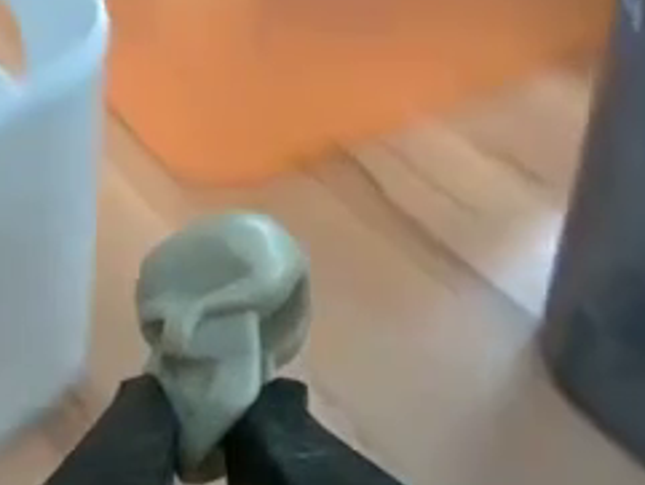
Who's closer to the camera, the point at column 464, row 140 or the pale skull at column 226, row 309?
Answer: pale skull at column 226, row 309
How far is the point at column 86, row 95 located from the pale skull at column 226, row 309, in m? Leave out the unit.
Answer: 0.045
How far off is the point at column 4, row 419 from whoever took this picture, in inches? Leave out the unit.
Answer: 6.3
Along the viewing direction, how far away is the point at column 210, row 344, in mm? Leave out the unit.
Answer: 102
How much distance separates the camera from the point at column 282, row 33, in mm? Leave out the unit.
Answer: 202
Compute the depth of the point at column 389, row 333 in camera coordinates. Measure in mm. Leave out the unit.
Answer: 202
